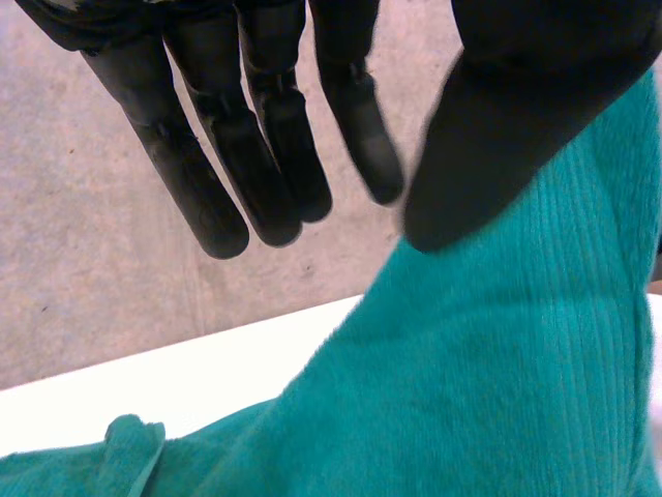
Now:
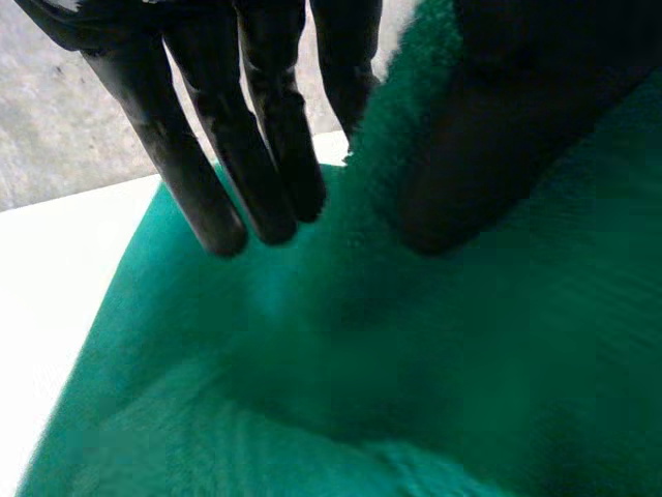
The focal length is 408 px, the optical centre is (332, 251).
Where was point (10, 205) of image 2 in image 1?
[202, 333]
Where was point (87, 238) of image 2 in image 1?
[243, 376]
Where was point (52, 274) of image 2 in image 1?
[216, 410]
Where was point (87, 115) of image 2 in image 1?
[259, 268]
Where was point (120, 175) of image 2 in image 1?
[276, 311]
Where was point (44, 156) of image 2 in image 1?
[228, 299]
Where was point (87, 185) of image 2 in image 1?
[252, 319]
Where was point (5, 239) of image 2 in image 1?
[194, 368]
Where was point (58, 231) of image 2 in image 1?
[226, 365]
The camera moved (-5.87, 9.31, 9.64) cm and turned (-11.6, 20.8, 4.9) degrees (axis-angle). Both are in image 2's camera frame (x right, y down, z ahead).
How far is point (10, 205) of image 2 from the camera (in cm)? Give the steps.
Match in image 1: (202, 333)
Lens distortion: small
Without the rotation = (202, 333) rotated by (11.6, -20.8, -4.9) degrees = (20, 277)
Shift in y = 277 - 205 = 72 px
Pixels from centre = 277 - 251 = 26 px
Depth = (focal length × move down - pixels from centre × move ahead) / shift = (408 × 9.31 - 26 × 9.64) / 72 = (3798.48 - 250.64) / 72 = 3547.84 / 72 = 49.3 cm
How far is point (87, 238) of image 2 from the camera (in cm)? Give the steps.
Match in image 1: (243, 376)
Lens distortion: small
Without the rotation = (243, 376) rotated by (11.6, -20.8, -4.9) degrees = (84, 316)
Shift in y = 316 - 238 = 78 px
Pixels from centre = 316 - 251 = 65 px
Depth = (focal length × move down - pixels from centre × move ahead) / shift = (408 × 9.31 - 65 × 9.64) / 78 = (3798.48 - 626.6) / 78 = 3171.88 / 78 = 40.7 cm
